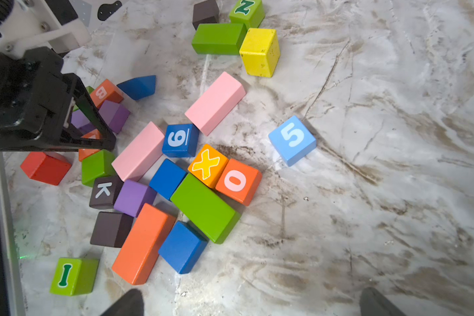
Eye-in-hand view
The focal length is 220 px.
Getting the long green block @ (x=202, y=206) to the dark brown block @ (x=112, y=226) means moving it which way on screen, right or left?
Left.
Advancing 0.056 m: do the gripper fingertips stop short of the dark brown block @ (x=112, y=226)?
Yes.
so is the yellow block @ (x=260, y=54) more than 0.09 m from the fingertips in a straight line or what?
Yes.
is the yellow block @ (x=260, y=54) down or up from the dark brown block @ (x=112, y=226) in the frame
Up.
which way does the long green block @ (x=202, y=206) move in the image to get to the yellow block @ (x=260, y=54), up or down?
Up.
